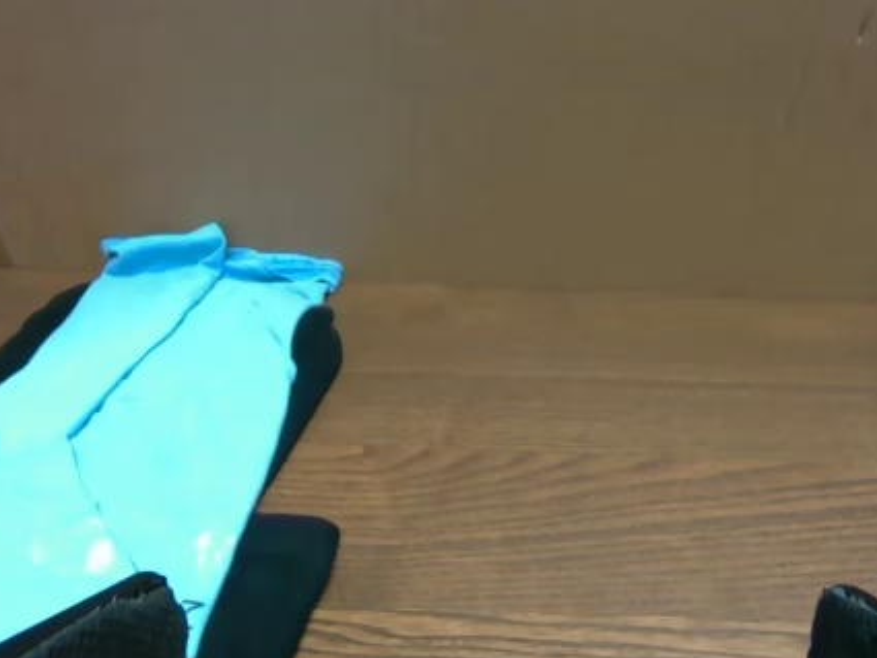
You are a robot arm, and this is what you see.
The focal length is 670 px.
Projected onto the approach axis, the distance from the fingertips to the blue fabric at pixel x=85, y=475 comes to 21.7 cm.
The side offset from the fingertips to the blue fabric at pixel x=85, y=475 works out to 21.5 cm to the left.
